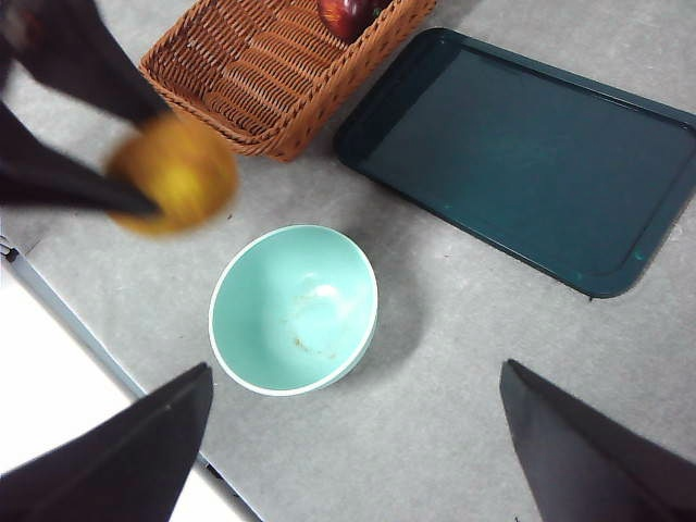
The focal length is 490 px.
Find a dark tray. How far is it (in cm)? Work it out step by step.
Pixel: (522, 152)
Edges: (386, 71), (674, 223)
Size in pixels = sqrt((674 - 386)**2 + (223 - 71)**2) = 326 px
Physical size ~ 27.1 cm
Distance from the camera = focal length * physical size / size in pixels = 490 * 27.1 / 326 = 40.7 cm
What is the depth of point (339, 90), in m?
0.42
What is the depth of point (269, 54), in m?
0.50
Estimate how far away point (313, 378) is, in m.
0.34
